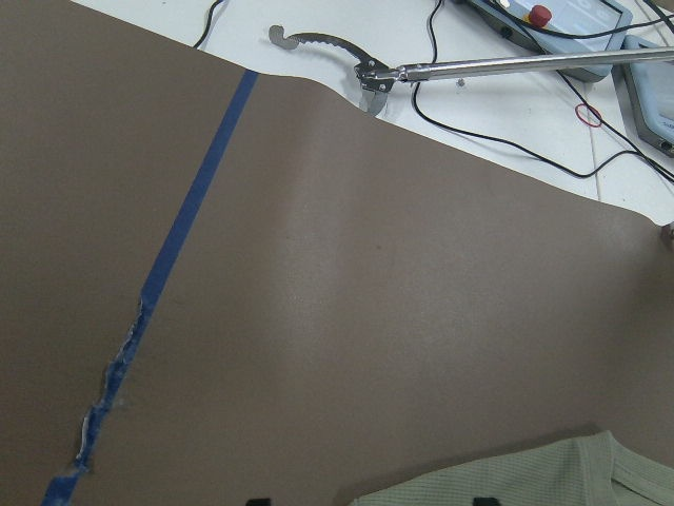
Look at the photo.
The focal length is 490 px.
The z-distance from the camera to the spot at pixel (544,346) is 32.2 cm.
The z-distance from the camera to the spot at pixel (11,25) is 32.1 cm.
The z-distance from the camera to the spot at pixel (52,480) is 20.9 cm.
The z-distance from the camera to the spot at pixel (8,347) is 23.0 cm.
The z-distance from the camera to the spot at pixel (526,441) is 28.5 cm.
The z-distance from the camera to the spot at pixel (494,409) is 28.8 cm.
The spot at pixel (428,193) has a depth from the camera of 35.8 cm.
